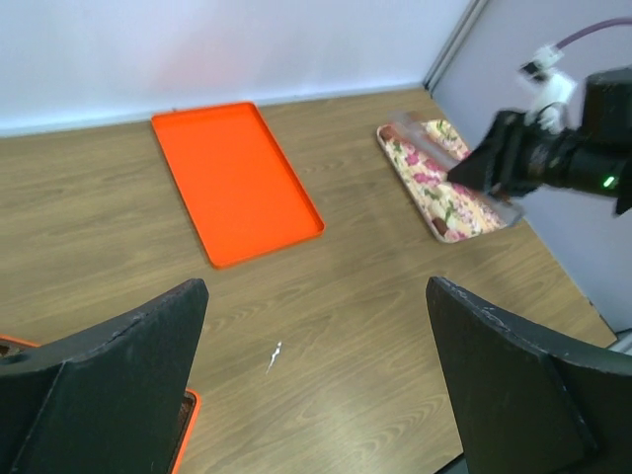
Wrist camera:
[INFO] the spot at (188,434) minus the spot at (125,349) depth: 33.5 cm.
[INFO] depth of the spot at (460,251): 73.3 cm.
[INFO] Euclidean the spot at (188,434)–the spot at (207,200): 35.2 cm.
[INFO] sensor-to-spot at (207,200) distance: 63.3 cm.
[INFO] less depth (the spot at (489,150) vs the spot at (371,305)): The spot at (489,150).
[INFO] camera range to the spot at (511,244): 78.0 cm.
